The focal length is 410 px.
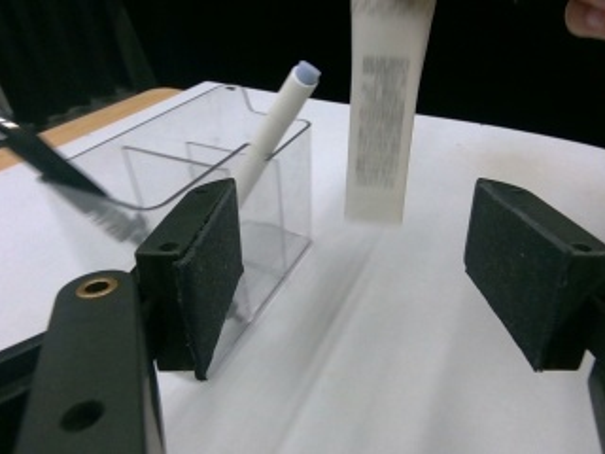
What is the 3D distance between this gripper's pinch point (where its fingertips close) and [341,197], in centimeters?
23.0

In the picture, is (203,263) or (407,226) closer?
(203,263)

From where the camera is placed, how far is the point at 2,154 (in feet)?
1.527

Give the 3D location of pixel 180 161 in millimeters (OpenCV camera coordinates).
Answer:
(-53, -29, 183)

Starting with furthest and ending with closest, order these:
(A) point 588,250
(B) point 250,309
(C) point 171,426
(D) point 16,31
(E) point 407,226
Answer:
1. (D) point 16,31
2. (E) point 407,226
3. (B) point 250,309
4. (C) point 171,426
5. (A) point 588,250

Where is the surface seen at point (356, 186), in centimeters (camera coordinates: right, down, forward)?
(2.0, -1.5, 14.9)

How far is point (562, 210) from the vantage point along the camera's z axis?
30.7cm

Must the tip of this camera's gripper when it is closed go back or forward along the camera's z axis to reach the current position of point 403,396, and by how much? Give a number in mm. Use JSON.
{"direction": "forward", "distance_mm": 84}

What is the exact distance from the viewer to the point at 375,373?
0.202 m

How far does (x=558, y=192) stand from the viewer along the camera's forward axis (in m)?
0.329

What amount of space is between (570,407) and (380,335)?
9.3 centimetres

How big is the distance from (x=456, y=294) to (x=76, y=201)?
0.203 m

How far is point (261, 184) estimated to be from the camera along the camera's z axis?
202 millimetres

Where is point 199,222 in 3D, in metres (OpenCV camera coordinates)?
(-0.021, -0.001, 0.086)

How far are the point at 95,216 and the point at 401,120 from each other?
118mm

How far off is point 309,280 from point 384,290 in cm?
4.7

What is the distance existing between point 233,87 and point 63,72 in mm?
2253

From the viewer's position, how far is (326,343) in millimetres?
219

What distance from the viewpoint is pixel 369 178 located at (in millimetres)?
146

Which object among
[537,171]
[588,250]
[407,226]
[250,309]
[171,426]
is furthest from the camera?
[537,171]

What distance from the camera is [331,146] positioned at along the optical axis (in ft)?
1.356

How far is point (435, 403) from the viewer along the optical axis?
0.187 meters

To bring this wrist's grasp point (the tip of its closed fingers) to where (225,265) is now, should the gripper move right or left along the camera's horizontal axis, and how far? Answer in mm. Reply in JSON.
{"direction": "left", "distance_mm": 29}

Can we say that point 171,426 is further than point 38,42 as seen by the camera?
No

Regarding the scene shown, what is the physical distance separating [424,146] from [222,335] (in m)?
0.292

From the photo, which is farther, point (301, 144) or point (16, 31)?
point (16, 31)

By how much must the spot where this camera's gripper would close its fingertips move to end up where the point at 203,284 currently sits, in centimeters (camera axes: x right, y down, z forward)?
(-3.0, 1.6, -2.5)
